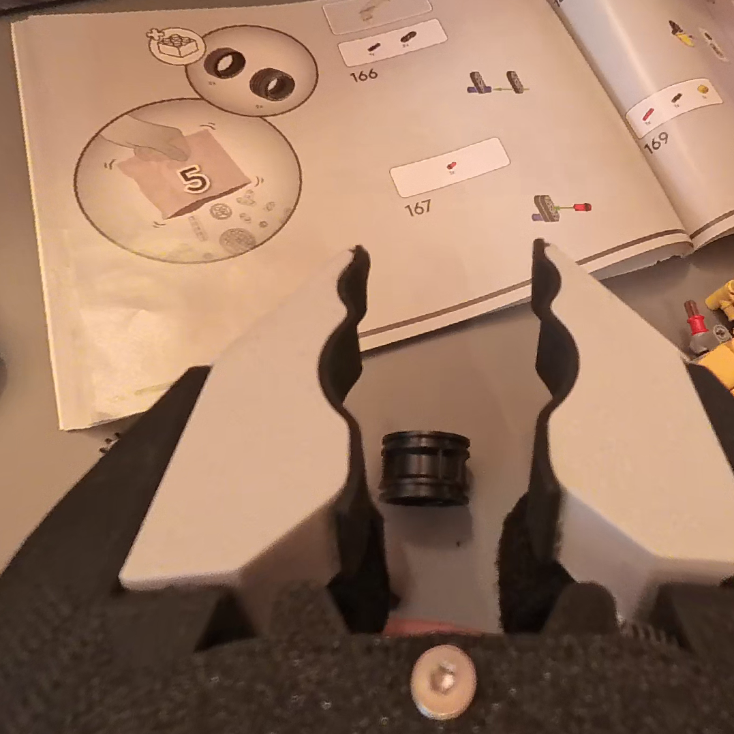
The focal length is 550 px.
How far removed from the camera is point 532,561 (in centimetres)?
19.5

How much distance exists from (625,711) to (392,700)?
0.067ft

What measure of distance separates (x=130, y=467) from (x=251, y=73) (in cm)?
23.0

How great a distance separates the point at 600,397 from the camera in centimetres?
8.3

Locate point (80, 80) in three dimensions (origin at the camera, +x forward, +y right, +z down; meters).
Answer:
(0.245, -0.119, -0.125)

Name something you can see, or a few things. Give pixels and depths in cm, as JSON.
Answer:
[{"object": "open instruction booklet", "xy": [369, 127], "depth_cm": 24.8}, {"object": "small black wheel hub", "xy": [424, 469], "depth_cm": 17.9}]

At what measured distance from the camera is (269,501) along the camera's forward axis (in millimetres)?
76

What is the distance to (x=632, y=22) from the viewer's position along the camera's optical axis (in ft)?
0.818

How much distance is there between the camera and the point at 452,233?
0.230 m

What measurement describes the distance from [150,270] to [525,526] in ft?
0.548

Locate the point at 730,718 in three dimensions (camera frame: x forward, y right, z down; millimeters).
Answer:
(47, 32, 30)

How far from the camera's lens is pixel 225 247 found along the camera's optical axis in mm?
224

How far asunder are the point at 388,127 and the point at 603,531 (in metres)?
0.226

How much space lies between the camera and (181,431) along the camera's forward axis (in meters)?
0.087

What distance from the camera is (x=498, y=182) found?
23.4 centimetres
